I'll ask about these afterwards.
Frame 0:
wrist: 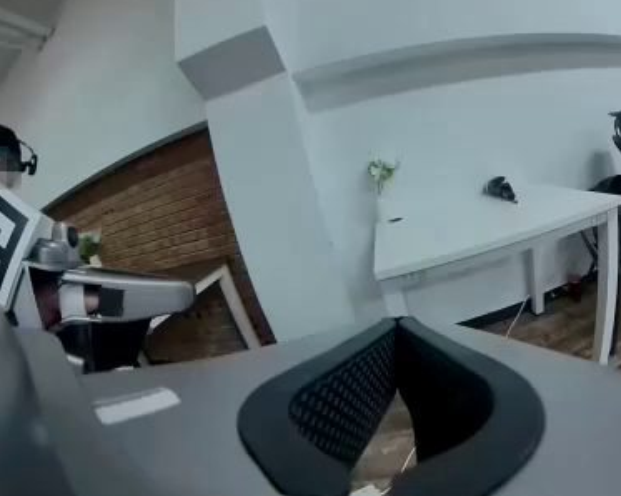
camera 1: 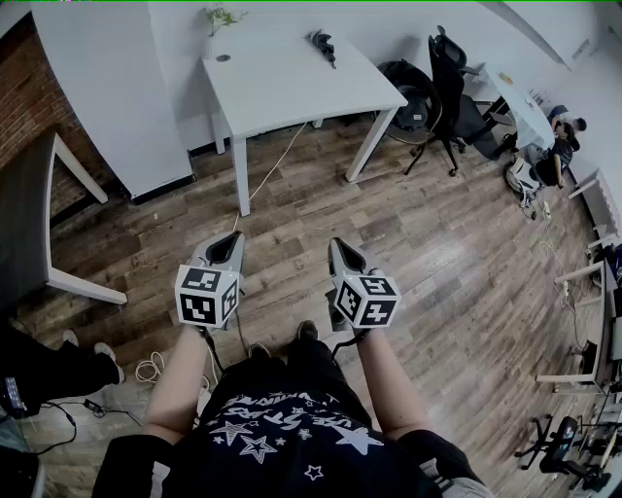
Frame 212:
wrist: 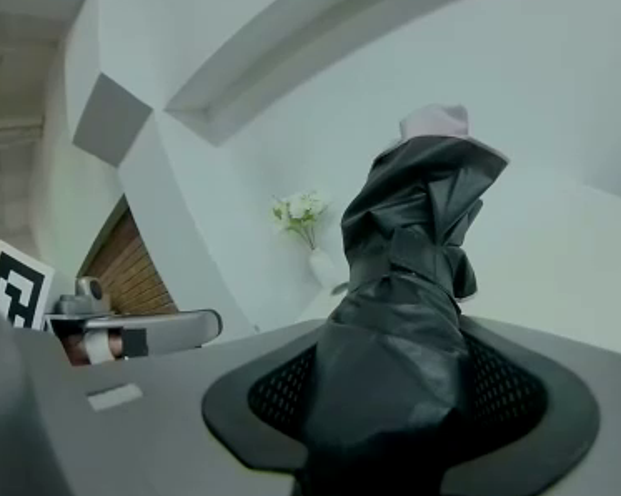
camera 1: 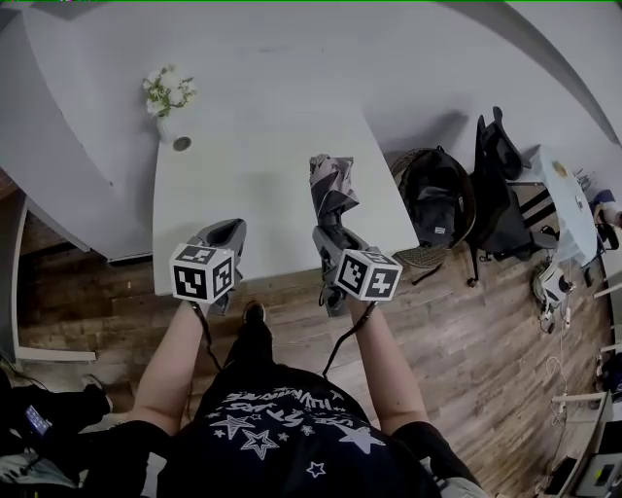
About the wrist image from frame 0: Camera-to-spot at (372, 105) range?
Relative to the camera, the spot at (372, 105) sits at a depth of 39.5 inches.

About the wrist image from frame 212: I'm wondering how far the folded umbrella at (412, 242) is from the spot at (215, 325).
The Euclidean distance from the spot at (215, 325) to the folded umbrella at (412, 242) measures 7.4 inches.

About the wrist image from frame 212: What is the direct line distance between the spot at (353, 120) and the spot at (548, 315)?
The spot at (353, 120) and the spot at (548, 315) sit about 23.7 inches from each other.

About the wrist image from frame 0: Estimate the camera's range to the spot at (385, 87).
The distance from the camera to the spot at (385, 87) is 37.8 inches.

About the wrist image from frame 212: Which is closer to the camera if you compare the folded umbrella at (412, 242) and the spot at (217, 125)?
Of the folded umbrella at (412, 242) and the spot at (217, 125), the one in front from the camera's view is the folded umbrella at (412, 242).

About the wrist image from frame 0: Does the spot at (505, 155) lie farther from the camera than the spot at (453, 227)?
yes

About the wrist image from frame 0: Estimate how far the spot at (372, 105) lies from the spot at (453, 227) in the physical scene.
Going straight from the spot at (453, 227) to the spot at (372, 105) covers 27.2 inches.

